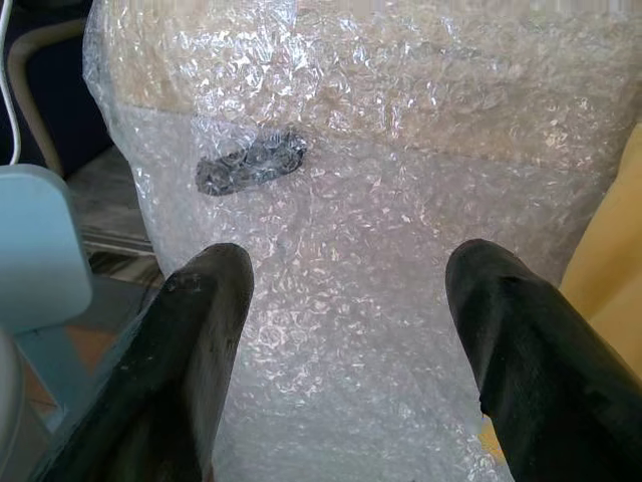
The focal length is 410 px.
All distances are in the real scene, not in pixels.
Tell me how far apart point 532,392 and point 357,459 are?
8.03 inches

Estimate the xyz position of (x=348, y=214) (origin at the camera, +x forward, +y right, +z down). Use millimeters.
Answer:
(168, 10, -11)

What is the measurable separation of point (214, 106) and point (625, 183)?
14.8 cm

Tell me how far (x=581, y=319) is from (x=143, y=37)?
0.18 m

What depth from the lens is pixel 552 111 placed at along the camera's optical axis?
5.23 inches

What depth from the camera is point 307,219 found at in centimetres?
17.4

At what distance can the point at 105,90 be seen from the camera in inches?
7.08

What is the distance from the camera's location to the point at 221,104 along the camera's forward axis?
6.47 inches

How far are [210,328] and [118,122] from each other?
0.15 metres

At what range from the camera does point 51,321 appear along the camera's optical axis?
48.2 centimetres

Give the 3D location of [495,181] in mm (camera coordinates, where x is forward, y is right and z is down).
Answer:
(147, 62, -22)

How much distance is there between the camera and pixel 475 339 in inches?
3.41

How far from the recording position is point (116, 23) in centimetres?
16.7

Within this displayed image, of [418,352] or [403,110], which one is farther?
[418,352]

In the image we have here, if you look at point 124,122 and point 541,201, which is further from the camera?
point 124,122

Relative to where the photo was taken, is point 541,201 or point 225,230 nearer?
point 541,201

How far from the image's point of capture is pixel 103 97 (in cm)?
18.2

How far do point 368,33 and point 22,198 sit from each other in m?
0.43

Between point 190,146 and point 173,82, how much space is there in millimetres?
26

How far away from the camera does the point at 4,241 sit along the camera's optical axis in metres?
0.43

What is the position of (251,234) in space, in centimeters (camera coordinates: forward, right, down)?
(18.4, -3.3, -0.3)
